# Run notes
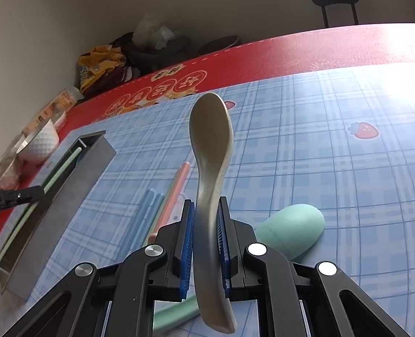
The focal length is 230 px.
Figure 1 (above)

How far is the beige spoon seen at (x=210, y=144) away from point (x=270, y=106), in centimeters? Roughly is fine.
15
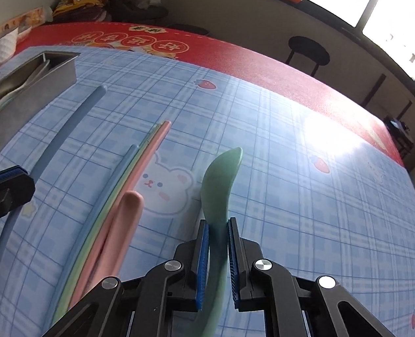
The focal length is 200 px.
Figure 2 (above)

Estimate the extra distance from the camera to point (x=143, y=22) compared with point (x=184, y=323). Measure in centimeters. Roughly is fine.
72
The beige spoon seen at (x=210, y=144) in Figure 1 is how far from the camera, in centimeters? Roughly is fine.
13
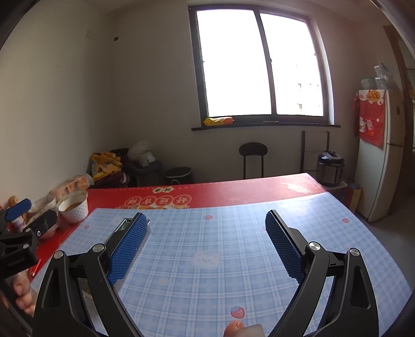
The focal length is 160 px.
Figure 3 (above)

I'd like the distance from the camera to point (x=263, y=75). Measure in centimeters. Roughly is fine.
126
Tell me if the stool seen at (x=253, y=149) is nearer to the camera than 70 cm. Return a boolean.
False
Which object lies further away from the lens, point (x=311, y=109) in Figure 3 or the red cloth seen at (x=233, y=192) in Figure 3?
point (x=311, y=109) in Figure 3
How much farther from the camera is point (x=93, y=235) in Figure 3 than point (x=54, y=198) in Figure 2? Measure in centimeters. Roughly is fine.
28
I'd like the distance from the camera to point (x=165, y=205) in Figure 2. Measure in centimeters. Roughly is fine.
14
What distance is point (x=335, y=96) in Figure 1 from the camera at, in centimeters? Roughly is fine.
22
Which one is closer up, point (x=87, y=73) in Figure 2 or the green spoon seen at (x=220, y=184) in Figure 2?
green spoon seen at (x=220, y=184) in Figure 2
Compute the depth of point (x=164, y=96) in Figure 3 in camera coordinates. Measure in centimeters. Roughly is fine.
126
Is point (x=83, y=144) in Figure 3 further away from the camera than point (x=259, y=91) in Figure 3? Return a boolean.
False
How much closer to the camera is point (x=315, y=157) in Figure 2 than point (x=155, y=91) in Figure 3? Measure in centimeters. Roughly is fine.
103
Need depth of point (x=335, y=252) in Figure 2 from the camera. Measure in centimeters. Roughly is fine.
15
